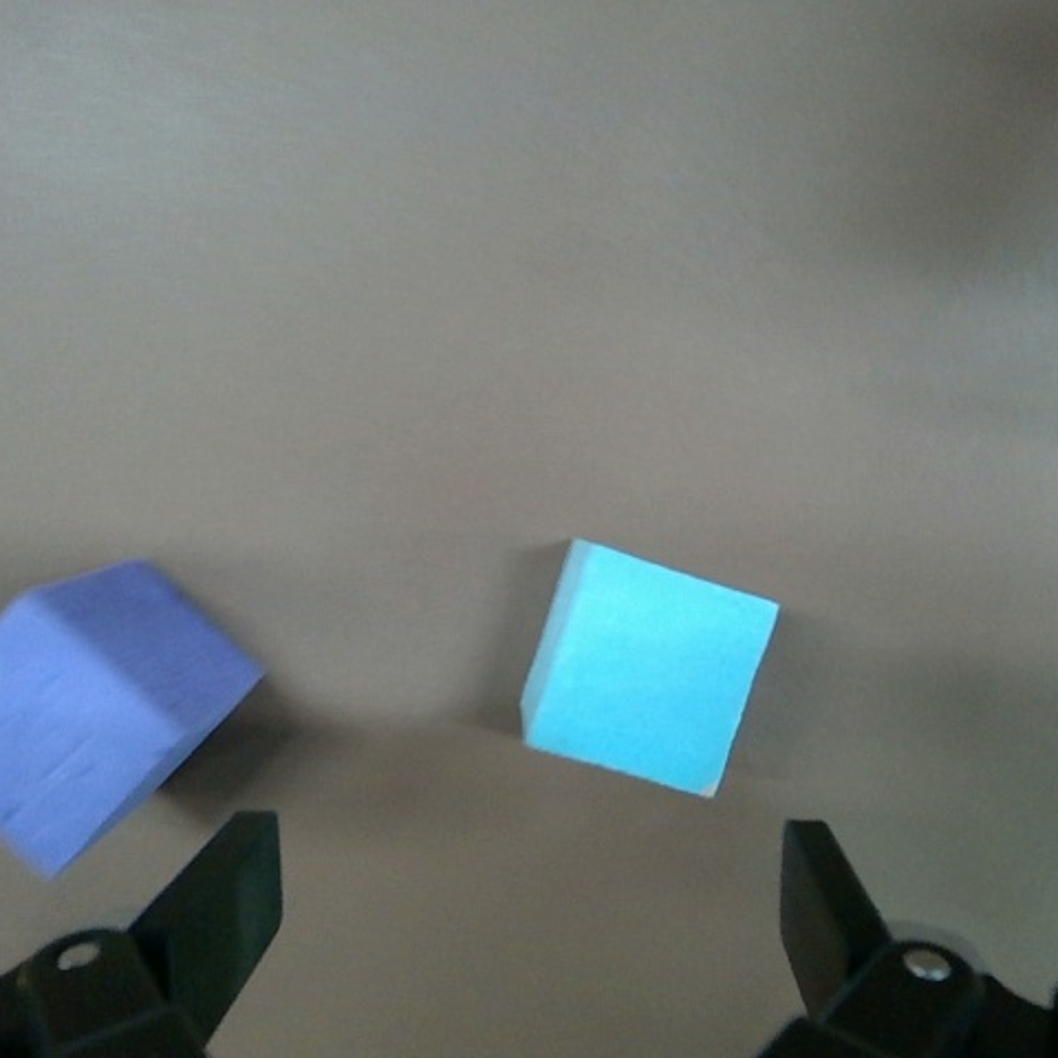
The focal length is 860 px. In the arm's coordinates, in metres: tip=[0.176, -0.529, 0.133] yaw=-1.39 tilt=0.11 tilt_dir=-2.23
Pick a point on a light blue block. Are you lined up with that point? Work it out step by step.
Light blue block: at (653, 697)
Going straight down, the gripper lands at: (529, 715)
Offset right in the picture ≈ 0.035 m
Offset up in the picture ≈ 0.003 m
Picture right, in the arm's axes = (cos(yaw), sin(yaw)) = (cos(-1.39), sin(-1.39)) = (0.180, -0.984)
Picture up, in the arm's axes = (-sin(yaw), cos(yaw)) = (0.984, 0.180)
Move = offset right * picture right + offset up * picture up = 0.035 * (0.180, -0.984) + 0.003 * (0.984, 0.180) = (0.009, -0.034) m
Goal = tip + move = (0.176, -0.529) + (0.009, -0.034) = (0.185, -0.563) m
Distance to move = sqrt(0.009^2 + (-0.034)^2) = 0.035 m
Lined up (within 0.02 m)? 0.035 >= 0.02, so no
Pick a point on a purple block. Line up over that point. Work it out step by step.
Purple block: at (73, 706)
Going straight down, the gripper lands at: (529, 715)
Offset right in the picture ≈ -0.126 m
Offset up in the picture ≈ 0.005 m
Picture right, in the arm's axes = (cos(yaw), sin(yaw)) = (cos(-1.39), sin(-1.39)) = (0.180, -0.984)
Picture up, in the arm's axes = (-sin(yaw), cos(yaw)) = (0.984, 0.180)
Move = offset right * picture right + offset up * picture up = -0.126 * (0.180, -0.984) + 0.005 * (0.984, 0.180) = (-0.018, 0.125) m
Goal = tip + move = (0.176, -0.529) + (-0.018, 0.125) = (0.158, -0.404) m
Distance to move = sqrt((-0.018)^2 + 0.125^2) = 0.126 m
Already lined up (within 0.02 m)? 0.126 >= 0.02, so no
